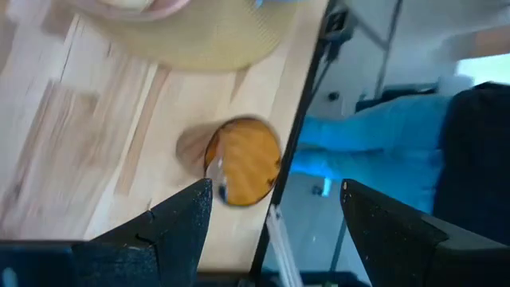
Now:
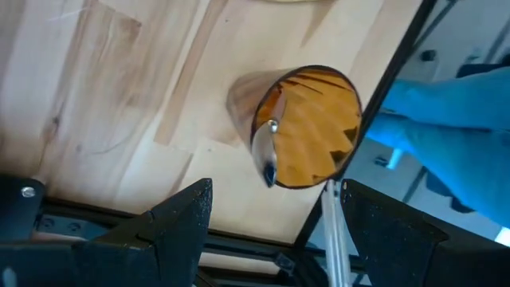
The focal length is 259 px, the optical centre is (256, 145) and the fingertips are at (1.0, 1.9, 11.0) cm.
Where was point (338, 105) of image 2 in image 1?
[264, 143]
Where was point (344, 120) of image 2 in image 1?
[271, 154]
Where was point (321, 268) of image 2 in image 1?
[278, 286]
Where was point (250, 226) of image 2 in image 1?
[212, 261]
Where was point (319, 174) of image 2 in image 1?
[259, 195]
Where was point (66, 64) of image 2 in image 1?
[29, 137]
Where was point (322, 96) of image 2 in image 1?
[251, 137]
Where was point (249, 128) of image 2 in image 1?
[202, 166]
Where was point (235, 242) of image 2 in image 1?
[199, 278]
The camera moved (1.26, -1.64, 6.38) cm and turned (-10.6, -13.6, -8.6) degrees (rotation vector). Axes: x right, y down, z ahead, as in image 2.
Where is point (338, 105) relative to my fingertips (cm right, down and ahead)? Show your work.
Match in image 1: (264, 143)
Lens distortion: small
Corrected for the turn = (264, 143) rotated by (10.6, 13.6, 8.6) degrees = (332, 100)
Shift in x = 332 - 338 = -6 px, too small to triangulate
Depth ≈ 19.6 cm
Right of the camera = (x - centre x) * depth / focal length = (338 - 256) * 19.6 / 259 = 6.2 cm
Down from the camera = (y - centre y) * depth / focal length = (105 - 145) * 19.6 / 259 = -3.0 cm
From the fingertips = (right, down, depth) - fingertips = (6.2, -3.0, 19.6) - (1.0, 1.9, 11.0) = (5.2, -4.9, 8.6) cm
Would the fingertips close on that exact spot? no
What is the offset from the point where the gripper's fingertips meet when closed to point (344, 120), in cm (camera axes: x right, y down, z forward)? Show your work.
Match in image 1: (271, 154)
Lens distortion: small
Corrected for the turn = (271, 154) rotated by (10.6, 13.6, 8.6) degrees = (337, 112)
Shift in y = 112 - 120 = -8 px, too small to triangulate
Depth ≈ 19.7 cm
Right of the camera = (x - centre x) * depth / focal length = (344 - 256) * 19.7 / 259 = 6.7 cm
Down from the camera = (y - centre y) * depth / focal length = (120 - 145) * 19.7 / 259 = -1.9 cm
From the fingertips = (right, down, depth) - fingertips = (6.7, -1.9, 19.7) - (1.0, 1.9, 11.0) = (5.7, -3.8, 8.7) cm
Would the fingertips close on that exact spot? no
